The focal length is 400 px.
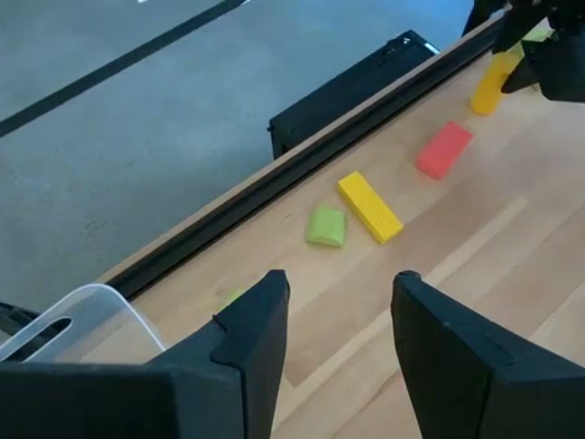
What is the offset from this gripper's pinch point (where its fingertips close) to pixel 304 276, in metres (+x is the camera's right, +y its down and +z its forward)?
(-0.002, 0.031, 0.249)

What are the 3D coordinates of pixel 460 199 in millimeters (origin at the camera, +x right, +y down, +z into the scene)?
(167, -20, 388)

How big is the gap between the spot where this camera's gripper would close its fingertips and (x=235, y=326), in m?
0.04

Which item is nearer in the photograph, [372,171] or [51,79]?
[372,171]

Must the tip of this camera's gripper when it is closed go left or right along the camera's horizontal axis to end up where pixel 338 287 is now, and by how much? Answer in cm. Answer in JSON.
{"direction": "right", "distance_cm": 2.8}

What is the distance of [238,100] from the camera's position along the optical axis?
58.52 inches

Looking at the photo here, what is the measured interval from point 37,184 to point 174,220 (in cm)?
50.5

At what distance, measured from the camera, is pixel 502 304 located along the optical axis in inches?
13.52

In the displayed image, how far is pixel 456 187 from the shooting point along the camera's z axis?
394mm

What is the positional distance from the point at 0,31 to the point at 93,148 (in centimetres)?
78.7

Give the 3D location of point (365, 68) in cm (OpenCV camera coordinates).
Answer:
(16.9, -35.1, 91.9)

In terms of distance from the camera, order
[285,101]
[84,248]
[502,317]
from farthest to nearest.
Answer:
[285,101] > [84,248] > [502,317]

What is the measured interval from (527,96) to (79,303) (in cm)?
49.0

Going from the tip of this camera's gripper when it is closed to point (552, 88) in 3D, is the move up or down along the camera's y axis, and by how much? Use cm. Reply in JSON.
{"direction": "up", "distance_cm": 12.0}

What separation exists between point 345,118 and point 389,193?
0.304ft

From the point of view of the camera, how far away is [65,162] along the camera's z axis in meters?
1.38

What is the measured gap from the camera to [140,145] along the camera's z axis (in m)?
1.40

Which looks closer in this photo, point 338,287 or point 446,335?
point 446,335

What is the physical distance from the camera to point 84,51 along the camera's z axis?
63.36 inches

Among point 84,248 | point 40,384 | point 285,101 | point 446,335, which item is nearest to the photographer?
point 40,384

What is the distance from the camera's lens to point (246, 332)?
2.77 inches

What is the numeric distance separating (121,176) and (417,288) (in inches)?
55.39

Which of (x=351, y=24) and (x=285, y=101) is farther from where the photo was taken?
(x=351, y=24)

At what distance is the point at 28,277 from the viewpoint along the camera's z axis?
1.20 meters

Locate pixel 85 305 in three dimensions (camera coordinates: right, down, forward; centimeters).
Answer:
(-14.8, 6.2, 28.4)

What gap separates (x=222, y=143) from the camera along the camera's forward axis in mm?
1398

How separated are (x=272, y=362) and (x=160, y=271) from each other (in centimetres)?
29.1
